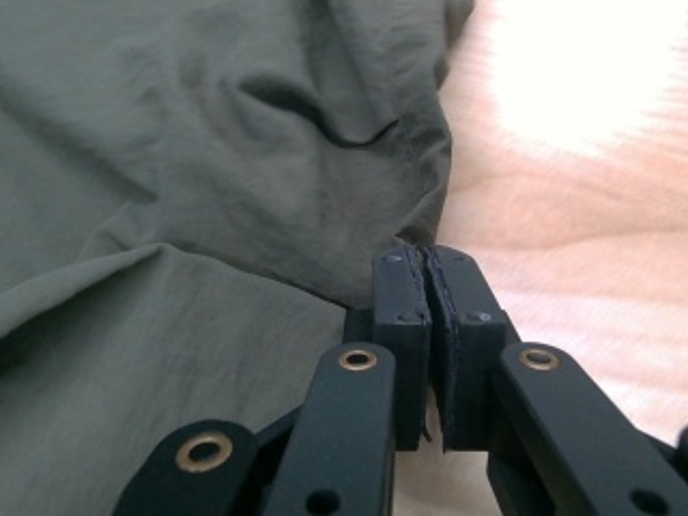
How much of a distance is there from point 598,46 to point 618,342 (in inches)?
4.09

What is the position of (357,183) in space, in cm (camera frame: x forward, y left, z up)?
(12.1, -0.4, 1.9)

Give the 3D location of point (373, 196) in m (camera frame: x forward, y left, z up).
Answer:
(0.118, -0.008, 0.015)

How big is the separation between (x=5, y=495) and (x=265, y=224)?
6.8 cm

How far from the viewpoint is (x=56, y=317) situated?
10.1 centimetres

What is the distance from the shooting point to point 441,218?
112 millimetres

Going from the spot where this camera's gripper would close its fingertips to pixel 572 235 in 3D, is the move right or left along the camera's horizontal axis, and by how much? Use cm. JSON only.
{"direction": "right", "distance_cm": 4.3}

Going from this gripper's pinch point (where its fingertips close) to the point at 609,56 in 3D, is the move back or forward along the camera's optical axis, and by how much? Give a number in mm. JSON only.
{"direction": "forward", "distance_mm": 36}

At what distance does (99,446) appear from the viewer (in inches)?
3.44

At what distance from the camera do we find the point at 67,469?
0.09 metres

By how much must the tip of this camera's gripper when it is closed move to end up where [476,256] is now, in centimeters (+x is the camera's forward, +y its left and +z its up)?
(0.8, -1.6, 0.7)

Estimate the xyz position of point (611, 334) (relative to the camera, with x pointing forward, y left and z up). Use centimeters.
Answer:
(10.7, -6.4, -1.8)

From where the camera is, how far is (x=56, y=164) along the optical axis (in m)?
0.14

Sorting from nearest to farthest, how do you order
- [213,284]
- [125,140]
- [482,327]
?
[482,327], [213,284], [125,140]

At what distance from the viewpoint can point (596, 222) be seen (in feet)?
0.40

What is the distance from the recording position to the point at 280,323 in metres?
0.10

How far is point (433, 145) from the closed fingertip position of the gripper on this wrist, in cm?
3.6

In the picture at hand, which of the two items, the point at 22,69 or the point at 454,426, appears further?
the point at 22,69

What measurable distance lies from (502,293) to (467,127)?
0.06 meters

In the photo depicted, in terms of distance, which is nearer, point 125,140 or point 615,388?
point 615,388

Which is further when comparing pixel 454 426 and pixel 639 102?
pixel 639 102

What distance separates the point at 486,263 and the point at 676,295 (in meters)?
0.05

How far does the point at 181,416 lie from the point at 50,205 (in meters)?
0.08

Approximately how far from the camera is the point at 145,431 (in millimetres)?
89

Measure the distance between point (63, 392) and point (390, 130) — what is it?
97mm

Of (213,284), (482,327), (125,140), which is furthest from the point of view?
(125,140)

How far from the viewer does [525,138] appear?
5.34 inches
